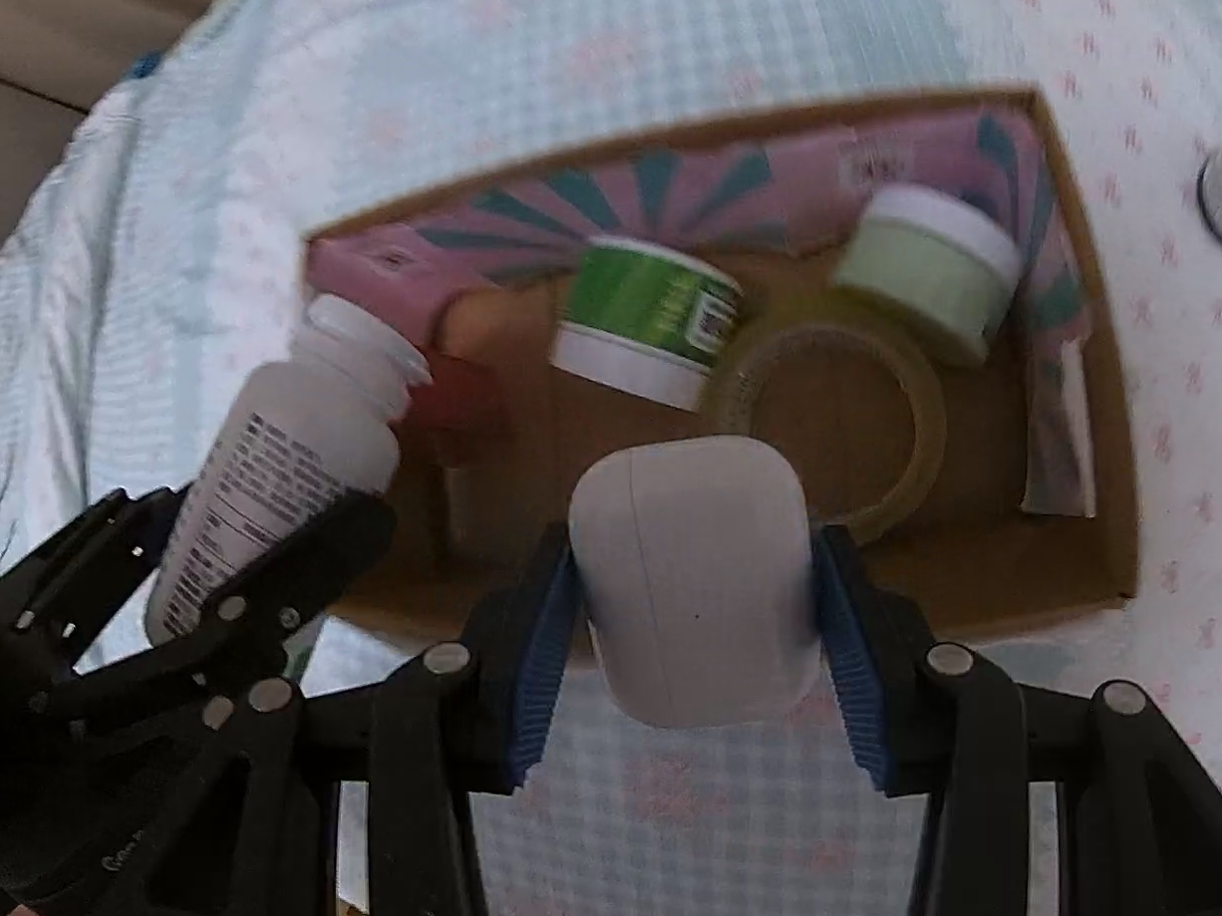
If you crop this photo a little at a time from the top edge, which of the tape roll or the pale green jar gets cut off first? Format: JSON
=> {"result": "the pale green jar"}
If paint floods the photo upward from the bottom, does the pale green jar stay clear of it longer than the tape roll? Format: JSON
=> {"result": "yes"}
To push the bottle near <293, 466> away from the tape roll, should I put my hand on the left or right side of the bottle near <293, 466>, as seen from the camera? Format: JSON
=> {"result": "right"}
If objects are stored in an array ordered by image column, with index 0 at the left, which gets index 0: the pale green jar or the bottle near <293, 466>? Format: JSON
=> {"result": "the bottle"}
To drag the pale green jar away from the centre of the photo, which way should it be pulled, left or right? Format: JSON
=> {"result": "right"}
